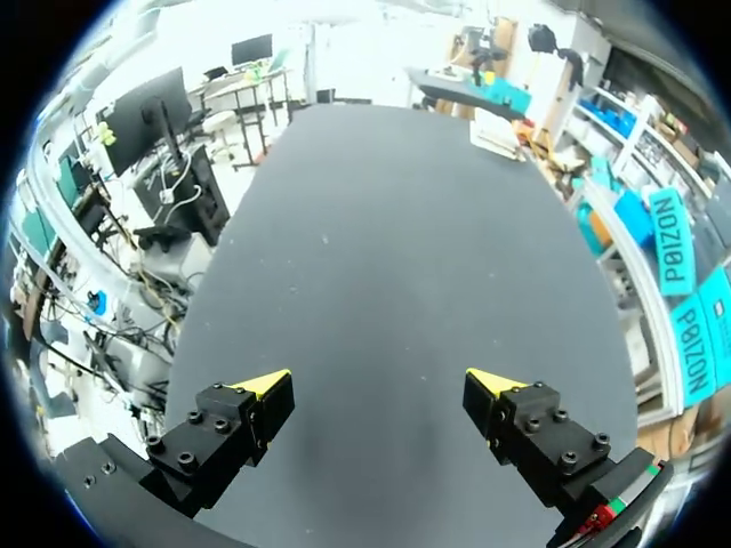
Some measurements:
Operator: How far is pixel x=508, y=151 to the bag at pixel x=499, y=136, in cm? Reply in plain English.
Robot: roughly 5.1 cm
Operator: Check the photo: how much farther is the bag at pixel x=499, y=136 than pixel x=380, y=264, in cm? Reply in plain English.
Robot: 20.6 cm behind.
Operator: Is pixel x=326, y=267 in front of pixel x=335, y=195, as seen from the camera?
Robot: Yes
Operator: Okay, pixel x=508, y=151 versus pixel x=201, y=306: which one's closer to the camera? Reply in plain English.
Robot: Pixel x=201, y=306 is closest.
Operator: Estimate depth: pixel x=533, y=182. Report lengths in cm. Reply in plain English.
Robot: Maybe 48.1 cm.
